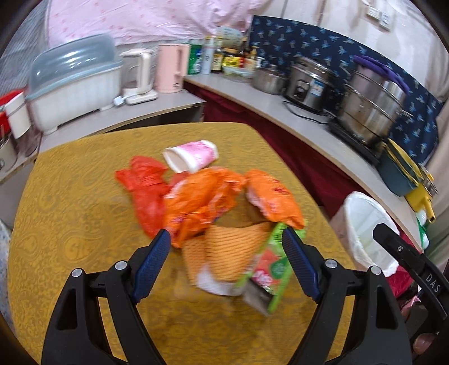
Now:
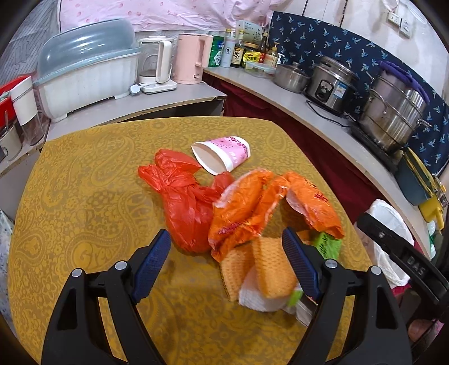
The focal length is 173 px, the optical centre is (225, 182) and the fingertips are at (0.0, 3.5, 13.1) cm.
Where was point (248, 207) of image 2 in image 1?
[201, 200]
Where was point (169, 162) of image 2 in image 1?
[140, 166]
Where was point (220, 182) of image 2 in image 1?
[178, 180]
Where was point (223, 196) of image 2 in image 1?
[173, 190]
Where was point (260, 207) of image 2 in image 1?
[211, 199]
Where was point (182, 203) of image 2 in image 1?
[147, 198]
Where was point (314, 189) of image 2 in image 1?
[275, 183]
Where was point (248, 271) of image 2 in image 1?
[207, 257]
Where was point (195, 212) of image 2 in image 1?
[157, 205]
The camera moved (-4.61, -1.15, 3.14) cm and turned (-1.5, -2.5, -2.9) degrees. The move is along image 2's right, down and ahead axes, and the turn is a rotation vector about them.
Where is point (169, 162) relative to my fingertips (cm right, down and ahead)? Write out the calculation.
In image 1: (140, 166)
Lens distortion: too large to triangulate
Estimated depth ~ 22.3 cm
Right of the camera ~ -7.5 cm
Down from the camera ~ -2.6 cm
From the fingertips = (right, down, depth) - fingertips = (-7.5, -2.6, 22.3) - (0.0, 3.5, 13.1) = (-7.5, -6.1, 9.2) cm
If I closed now, would that point be between the fingertips? no
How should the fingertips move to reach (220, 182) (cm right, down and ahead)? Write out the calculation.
In image 1: (178, 180)
Lens distortion: small
Corrected for the turn = (178, 180) rotated by (1.5, 2.5, 2.9) degrees = (186, 173)
Shift in x = 186 - 220 = -34 px
Pixels from centre = 186 - 225 = -39 px
Depth = (focal length * move right - pixels from centre * move ahead) / shift = (173 * (-4.61) - (-39) * 3.14) / (-34) = (-797.53 - (-122.46)) / (-34) = -675.07 / (-34) = 19.9 cm
Right of the camera = (x - centre x) * depth / focal length = (220 - 225) * 19.9 / 173 = -0.6 cm
Down from the camera = (y - centre y) * depth / focal length = (182 - 182) * 19.9 / 173 = 0.0 cm
From the fingertips = (right, down, depth) - fingertips = (-0.6, 0.0, 19.9) - (0.0, 3.5, 13.1) = (-0.6, -3.5, 6.8) cm
If I closed now, would that point be between the fingertips? no
